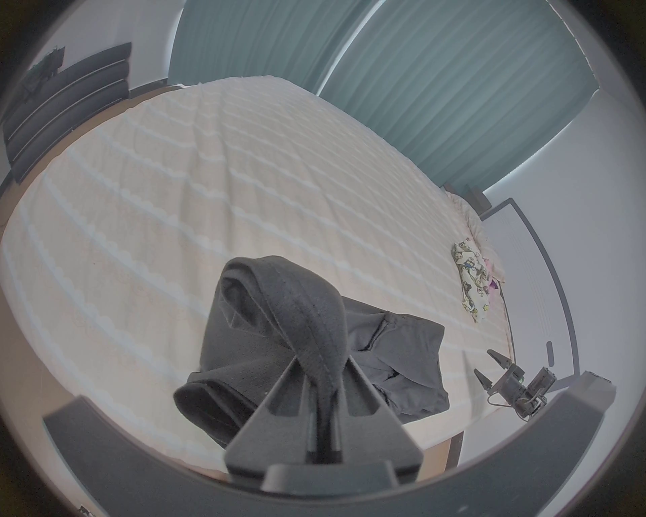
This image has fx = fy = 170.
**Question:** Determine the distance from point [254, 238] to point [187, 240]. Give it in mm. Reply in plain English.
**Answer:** Point [254, 238] and point [187, 240] sit about 90mm from each other.

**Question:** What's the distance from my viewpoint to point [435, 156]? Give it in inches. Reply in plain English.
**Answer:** From the viewpoint of this photo, point [435, 156] is 49.0in away.

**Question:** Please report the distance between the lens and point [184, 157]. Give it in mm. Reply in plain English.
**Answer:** The range from the camera to point [184, 157] is 228mm.

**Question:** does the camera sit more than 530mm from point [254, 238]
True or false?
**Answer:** False

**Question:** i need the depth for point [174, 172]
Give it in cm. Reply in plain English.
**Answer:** The estimated depth of point [174, 172] from the camera is 20.8cm.

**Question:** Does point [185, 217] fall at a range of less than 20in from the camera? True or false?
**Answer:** True

